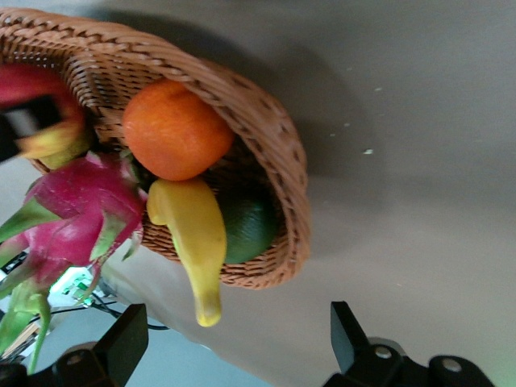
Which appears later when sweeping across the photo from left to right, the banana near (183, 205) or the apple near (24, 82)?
the banana
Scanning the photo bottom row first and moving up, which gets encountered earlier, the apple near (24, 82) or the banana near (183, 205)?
the banana
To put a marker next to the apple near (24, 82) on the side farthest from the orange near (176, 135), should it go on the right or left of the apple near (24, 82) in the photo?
left
